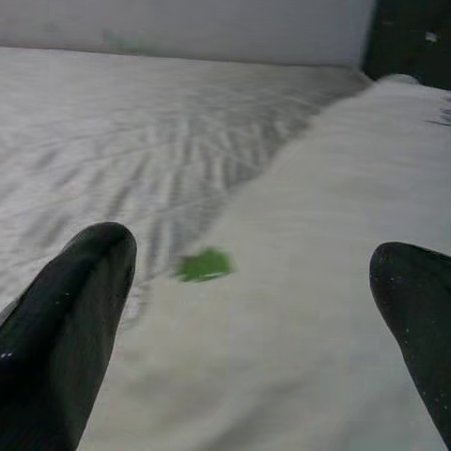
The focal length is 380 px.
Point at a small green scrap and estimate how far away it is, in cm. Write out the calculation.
Location: (211, 263)
Edge pixels: (174, 273), (230, 258)
Apparent size = sqrt((230 - 174)^2 + (273 - 258)^2) = 58 px
Real size: about 4.0 cm
Depth = focal length * real size / apparent size = 380 * 4.0 / 58 = 26.2 cm
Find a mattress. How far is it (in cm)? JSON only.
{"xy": [53, 143], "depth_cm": 67.6}
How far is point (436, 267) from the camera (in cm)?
7.9
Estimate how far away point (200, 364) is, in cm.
20.2
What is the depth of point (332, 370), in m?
0.178
